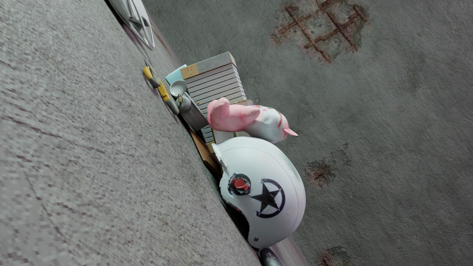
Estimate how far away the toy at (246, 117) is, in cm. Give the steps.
Edge pixels: (207, 114), (297, 135)
Actual size ≈ 22.5 cm
Apparent size = √((297 - 207)² + (135 - 114)²) = 92 px
Focal length ≈ 340 px
Distance = focal length · actual size / apparent size = 340 · 22.5 / 92 = 83.2 cm
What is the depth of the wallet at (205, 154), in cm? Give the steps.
Edge pixels: (189, 129), (220, 178)
Actual size ≈ 14.1 cm
Apparent size = √((220 - 189)² + (178 - 129)²) = 58 px
Distance = focal length · actual size / apparent size = 340 · 14.1 / 58 = 82.7 cm
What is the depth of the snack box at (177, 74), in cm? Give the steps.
Edge pixels: (165, 79), (187, 65)
Actual size ≈ 8.6 cm
Apparent size = √((187 - 165)² + (79 - 65)²) = 26 px
Distance = focal length · actual size / apparent size = 340 · 8.6 / 26 = 112.5 cm
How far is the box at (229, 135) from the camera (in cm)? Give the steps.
Edge pixels: (252, 103), (211, 155)
Actual size ≈ 17.9 cm
Apparent size = √((252 - 211)² + (155 - 103)²) = 66 px
Distance = focal length · actual size / apparent size = 340 · 17.9 / 66 = 92.2 cm
